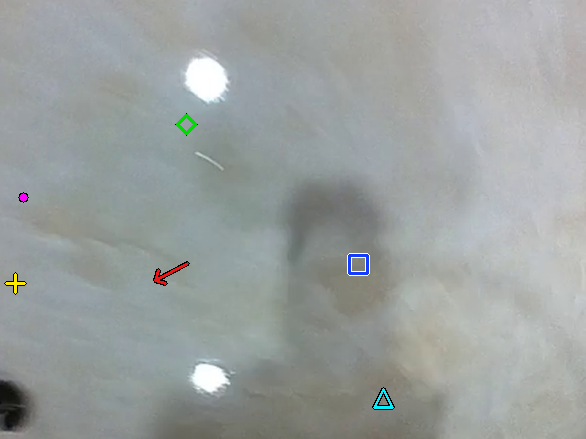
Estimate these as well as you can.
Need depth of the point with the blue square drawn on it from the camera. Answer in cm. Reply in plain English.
Seen from the camera, the point with the blue square drawn on it lies at a depth of 18.5 centimetres.

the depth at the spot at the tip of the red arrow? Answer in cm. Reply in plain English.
Along the camera's viewing axis, the spot at the tip of the red arrow is 18.1 centimetres out.

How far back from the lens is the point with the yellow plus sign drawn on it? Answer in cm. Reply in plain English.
The camera is separated from the point with the yellow plus sign drawn on it by 17.7 centimetres.

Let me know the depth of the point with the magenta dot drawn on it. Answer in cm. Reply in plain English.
From the viewpoint of this photo, the point with the magenta dot drawn on it is 17.2 centimetres away.

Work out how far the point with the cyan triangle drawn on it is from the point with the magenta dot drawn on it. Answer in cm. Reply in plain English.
The distance separating the point with the cyan triangle drawn on it and the point with the magenta dot drawn on it is roughly 18.2 centimetres.

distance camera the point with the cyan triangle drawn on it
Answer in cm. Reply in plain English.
Looking through the camera, the point with the cyan triangle drawn on it is about 19.5 centimetres away.

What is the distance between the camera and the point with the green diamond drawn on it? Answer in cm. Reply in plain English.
The range from the camera to the point with the green diamond drawn on it is 17.4 centimetres.

